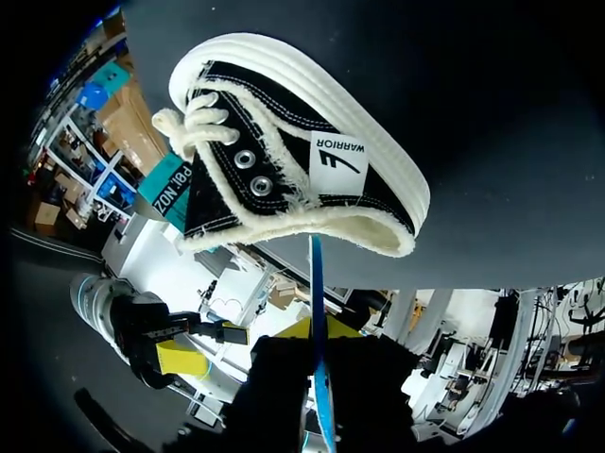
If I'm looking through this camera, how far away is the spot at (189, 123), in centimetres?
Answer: 8.8 centimetres.
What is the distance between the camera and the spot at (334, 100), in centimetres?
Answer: 9.8 centimetres.
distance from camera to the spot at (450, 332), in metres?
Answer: 3.094 metres.
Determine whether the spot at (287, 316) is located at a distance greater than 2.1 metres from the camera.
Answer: Yes.
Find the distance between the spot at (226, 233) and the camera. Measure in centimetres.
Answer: 9.3 centimetres.
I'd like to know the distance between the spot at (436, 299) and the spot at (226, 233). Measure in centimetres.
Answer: 177.1 centimetres.
